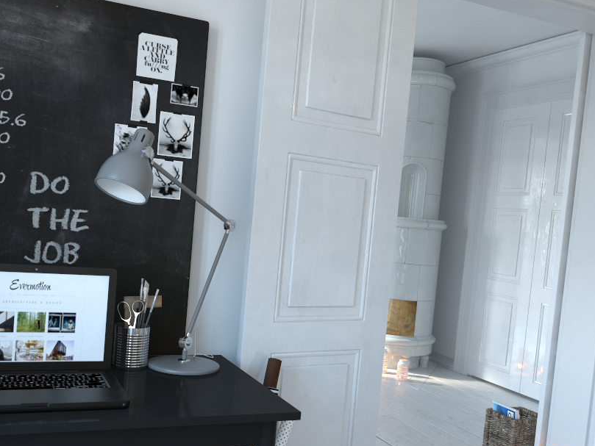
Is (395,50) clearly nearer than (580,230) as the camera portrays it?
Yes

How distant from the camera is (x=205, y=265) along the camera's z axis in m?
2.36

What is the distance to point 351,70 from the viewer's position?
2.45 m

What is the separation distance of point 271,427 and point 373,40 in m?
1.51

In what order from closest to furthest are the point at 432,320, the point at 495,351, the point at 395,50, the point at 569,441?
the point at 395,50 → the point at 569,441 → the point at 495,351 → the point at 432,320

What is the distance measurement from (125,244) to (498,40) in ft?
13.7

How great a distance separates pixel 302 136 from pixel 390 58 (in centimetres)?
51

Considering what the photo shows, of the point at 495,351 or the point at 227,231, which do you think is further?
the point at 495,351

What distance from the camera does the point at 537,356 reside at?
16.7 ft

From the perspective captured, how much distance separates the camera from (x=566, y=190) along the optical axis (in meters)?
3.49

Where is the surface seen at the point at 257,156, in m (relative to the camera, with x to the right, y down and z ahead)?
(-0.14, -0.23, 2.24)

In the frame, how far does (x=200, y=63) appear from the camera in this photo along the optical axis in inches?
89.2

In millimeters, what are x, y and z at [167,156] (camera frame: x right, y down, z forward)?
(-445, -226, 2226)

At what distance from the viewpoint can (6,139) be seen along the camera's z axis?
201 centimetres

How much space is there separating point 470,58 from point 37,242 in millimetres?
4834

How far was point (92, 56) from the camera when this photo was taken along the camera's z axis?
2109mm

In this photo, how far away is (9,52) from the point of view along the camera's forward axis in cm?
200

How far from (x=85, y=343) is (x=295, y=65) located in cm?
118

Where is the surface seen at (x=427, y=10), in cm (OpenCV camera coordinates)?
(93, -151, 478)

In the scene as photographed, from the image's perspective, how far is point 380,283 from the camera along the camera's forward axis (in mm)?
2589

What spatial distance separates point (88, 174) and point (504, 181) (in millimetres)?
4226

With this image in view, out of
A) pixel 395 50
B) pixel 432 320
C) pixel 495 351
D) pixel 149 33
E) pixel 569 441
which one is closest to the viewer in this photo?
pixel 149 33
